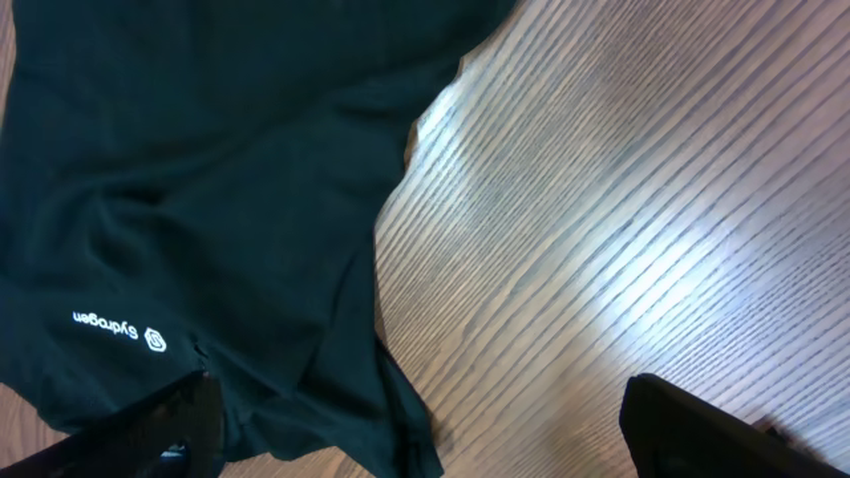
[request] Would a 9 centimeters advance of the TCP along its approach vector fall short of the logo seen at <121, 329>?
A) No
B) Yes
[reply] B
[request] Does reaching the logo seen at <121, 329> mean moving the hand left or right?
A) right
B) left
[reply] B
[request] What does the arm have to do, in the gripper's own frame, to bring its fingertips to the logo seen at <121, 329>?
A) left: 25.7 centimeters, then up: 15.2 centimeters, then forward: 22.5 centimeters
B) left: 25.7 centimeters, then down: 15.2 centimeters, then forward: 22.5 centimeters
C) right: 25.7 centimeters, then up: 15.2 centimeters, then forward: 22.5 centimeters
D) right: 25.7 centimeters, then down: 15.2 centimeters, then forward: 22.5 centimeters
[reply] B
